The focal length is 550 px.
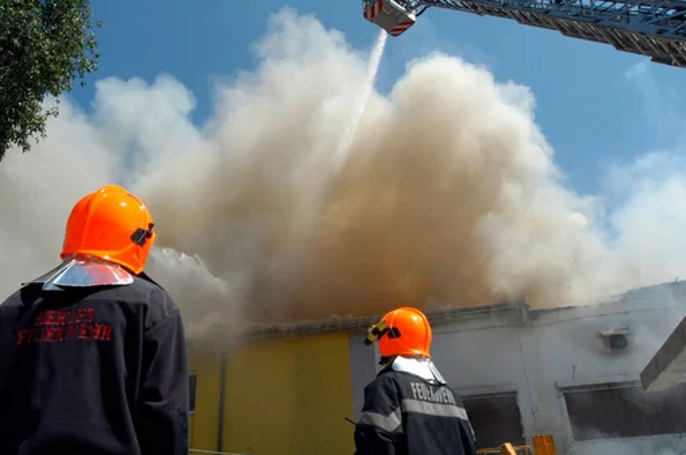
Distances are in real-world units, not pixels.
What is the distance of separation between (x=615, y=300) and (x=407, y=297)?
16.4 feet

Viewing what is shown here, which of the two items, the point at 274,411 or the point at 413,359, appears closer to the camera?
the point at 413,359

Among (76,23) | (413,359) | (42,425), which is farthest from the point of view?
(76,23)

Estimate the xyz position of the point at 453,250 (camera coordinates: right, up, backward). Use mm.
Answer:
(2993, -630, -15263)

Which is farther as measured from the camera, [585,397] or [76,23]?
[585,397]

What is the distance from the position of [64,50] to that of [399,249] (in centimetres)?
989

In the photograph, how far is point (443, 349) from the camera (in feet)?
43.4

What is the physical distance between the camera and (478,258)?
588 inches

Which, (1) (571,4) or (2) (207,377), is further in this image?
(2) (207,377)

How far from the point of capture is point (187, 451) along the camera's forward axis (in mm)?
1641

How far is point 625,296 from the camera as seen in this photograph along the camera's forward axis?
12.7 meters

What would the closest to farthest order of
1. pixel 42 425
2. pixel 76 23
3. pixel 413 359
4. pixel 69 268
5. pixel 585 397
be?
pixel 42 425
pixel 69 268
pixel 413 359
pixel 76 23
pixel 585 397

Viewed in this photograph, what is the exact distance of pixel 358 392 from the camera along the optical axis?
1341 cm

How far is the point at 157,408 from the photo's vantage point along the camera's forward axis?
5.33ft

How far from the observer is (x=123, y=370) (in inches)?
66.0

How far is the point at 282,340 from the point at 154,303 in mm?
12970

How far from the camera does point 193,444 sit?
14.2 m

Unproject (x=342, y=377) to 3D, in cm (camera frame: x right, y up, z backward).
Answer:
(-2, -371, -1372)

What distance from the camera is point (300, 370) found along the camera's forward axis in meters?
14.1

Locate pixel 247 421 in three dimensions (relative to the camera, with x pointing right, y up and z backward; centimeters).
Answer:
(-242, -493, -1394)

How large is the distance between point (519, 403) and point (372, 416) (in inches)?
412

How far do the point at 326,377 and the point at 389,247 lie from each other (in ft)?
13.0

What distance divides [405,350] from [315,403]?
1074 centimetres
